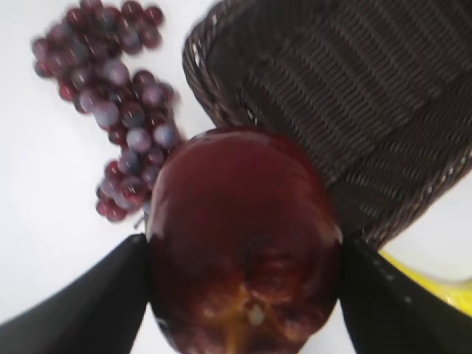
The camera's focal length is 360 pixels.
The camera is separated from the apple at pixel 243,243 by 9.4 cm.
